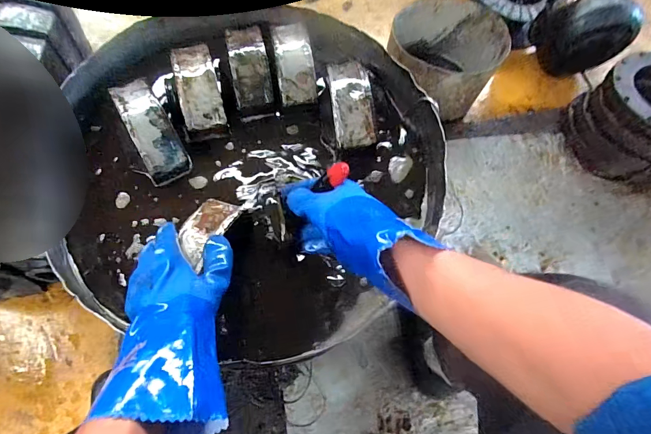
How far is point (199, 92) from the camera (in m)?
0.569
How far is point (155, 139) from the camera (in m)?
0.540
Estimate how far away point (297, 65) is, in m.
0.598
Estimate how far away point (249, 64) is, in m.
0.600
